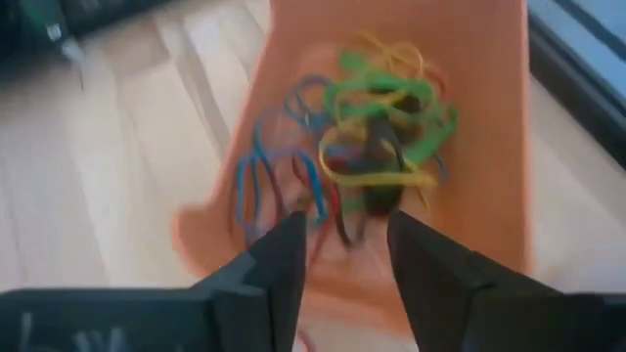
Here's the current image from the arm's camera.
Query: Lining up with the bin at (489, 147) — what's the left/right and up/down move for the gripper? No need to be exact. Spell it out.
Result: right eight centimetres, up one centimetre
